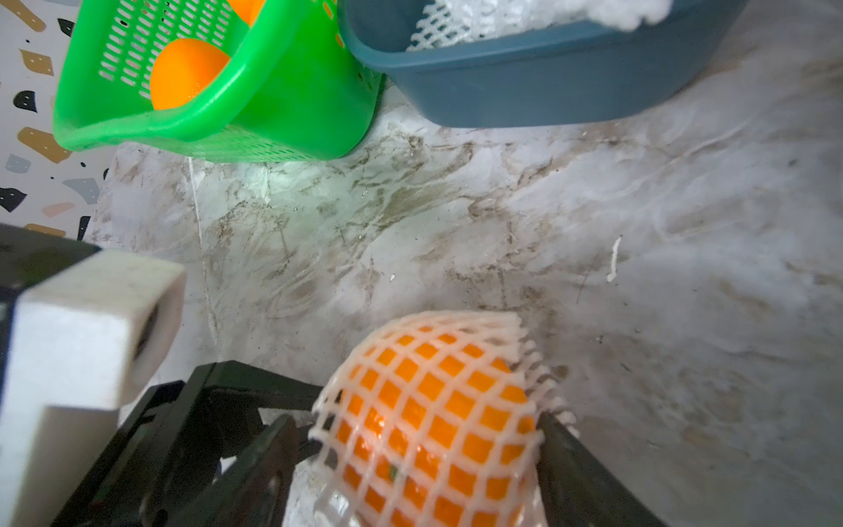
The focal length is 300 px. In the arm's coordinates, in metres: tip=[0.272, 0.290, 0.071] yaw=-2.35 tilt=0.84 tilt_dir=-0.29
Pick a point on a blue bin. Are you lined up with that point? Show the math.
Blue bin: pixel (581, 72)
Where the gripper would land if lowered vertically: (417, 430)
Offset right in the image: about 0.059 m
Offset up in the image: about 0.115 m
Image right, in the arm's axes = (cos(yaw), sin(yaw)) = (cos(-2.35), sin(-2.35)) = (-0.703, -0.711)
Image up, in the arm's axes = (-sin(yaw), cos(yaw)) = (0.711, -0.703)
Move = offset right * image right + offset up * image up = 0.059 * (-0.703, -0.711) + 0.115 * (0.711, -0.703) = (0.040, -0.123) m
Goal = tip + move = (0.272, 0.290) + (0.040, -0.123) = (0.312, 0.167) m
Length of the move = sqrt(0.040^2 + (-0.123)^2) = 0.129 m
Lined up (within 0.02 m)? 0.129 >= 0.02, so no
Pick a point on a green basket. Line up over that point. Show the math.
Green basket: pixel (288, 103)
Where the gripper would land if lowered vertically: (417, 430)
Offset right in the image: about -0.066 m
Offset up in the image: about 0.133 m
Image right, in the arm's axes = (cos(yaw), sin(yaw)) = (cos(-2.35), sin(-2.35)) = (-0.703, -0.711)
Image up, in the arm's axes = (-sin(yaw), cos(yaw)) = (0.711, -0.703)
Move = offset right * image right + offset up * image up = -0.066 * (-0.703, -0.711) + 0.133 * (0.711, -0.703) = (0.141, -0.047) m
Goal = tip + move = (0.272, 0.290) + (0.141, -0.047) = (0.413, 0.243) m
Length of the move = sqrt(0.141^2 + (-0.047)^2) = 0.149 m
Already lined up (within 0.02 m)? 0.149 >= 0.02, so no
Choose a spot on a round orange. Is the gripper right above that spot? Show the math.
Round orange: pixel (191, 61)
Where the gripper would land if lowered vertically: (417, 430)
Offset right in the image: about -0.180 m
Offset up in the image: about 0.210 m
Image right, in the arm's axes = (cos(yaw), sin(yaw)) = (cos(-2.35), sin(-2.35)) = (-0.703, -0.711)
Image up, in the arm's axes = (-sin(yaw), cos(yaw)) = (0.711, -0.703)
Move = offset right * image right + offset up * image up = -0.180 * (-0.703, -0.711) + 0.210 * (0.711, -0.703) = (0.276, -0.020) m
Goal = tip + move = (0.272, 0.290) + (0.276, -0.020) = (0.548, 0.270) m
Length of the move = sqrt(0.276^2 + (-0.020)^2) = 0.277 m
Lined up (within 0.02 m)? 0.277 >= 0.02, so no
